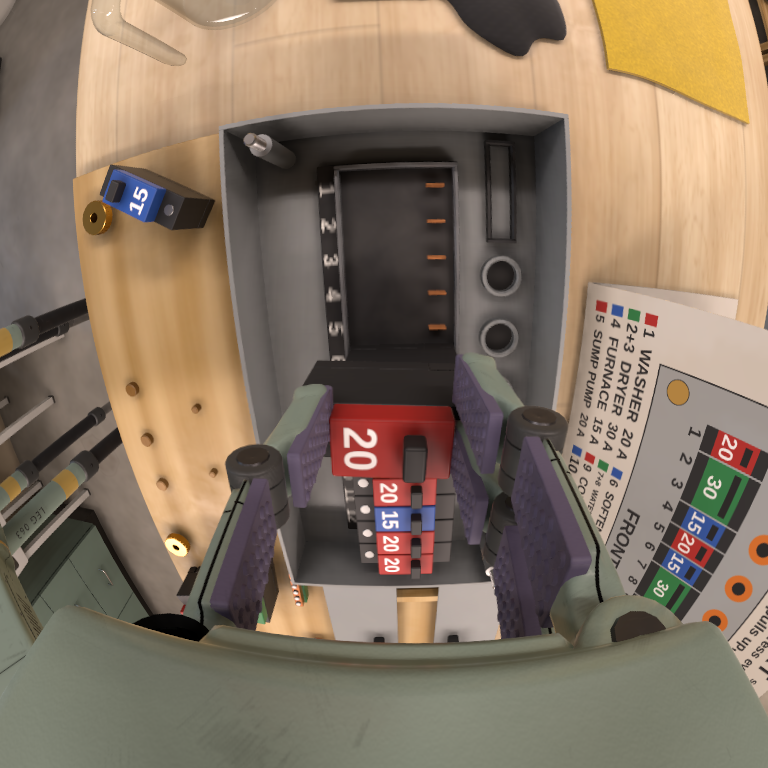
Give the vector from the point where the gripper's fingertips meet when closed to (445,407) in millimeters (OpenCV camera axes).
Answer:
(20, -7, 15)

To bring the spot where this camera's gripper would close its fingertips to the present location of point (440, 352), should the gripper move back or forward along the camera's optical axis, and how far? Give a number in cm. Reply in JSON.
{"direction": "forward", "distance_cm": 14.2}

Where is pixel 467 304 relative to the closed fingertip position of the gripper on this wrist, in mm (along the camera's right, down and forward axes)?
(59, -75, 158)

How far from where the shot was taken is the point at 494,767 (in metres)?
0.021

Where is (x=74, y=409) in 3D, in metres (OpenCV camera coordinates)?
(-1.342, 0.111, 1.361)

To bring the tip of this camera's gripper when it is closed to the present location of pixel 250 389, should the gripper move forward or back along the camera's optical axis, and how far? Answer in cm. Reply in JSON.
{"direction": "forward", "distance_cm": 12.8}

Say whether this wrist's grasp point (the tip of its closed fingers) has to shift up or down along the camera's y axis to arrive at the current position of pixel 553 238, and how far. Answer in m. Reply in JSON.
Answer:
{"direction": "up", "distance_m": 0.111}

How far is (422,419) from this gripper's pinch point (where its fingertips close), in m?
0.013

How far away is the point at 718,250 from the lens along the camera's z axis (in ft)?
0.893

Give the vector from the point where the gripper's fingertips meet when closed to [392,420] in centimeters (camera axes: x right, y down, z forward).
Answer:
(0.0, -0.3, 0.6)

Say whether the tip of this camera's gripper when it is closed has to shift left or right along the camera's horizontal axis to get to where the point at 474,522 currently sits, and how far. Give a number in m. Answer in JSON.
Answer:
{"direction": "right", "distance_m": 0.023}

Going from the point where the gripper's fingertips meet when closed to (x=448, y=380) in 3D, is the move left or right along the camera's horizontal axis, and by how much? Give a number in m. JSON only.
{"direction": "right", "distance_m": 0.025}

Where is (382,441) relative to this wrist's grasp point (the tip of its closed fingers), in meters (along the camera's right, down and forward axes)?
(-0.003, 0.004, 0.009)

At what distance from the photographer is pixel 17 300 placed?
1.176 meters

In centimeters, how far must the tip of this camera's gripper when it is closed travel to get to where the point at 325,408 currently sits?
2.4

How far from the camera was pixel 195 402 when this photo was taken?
1.094 feet

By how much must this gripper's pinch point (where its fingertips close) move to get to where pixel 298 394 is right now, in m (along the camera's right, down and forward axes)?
(-0.032, -0.012, 0.004)

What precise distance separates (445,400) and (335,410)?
0.042 meters

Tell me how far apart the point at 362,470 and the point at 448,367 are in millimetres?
70

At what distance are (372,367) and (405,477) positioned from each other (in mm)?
67
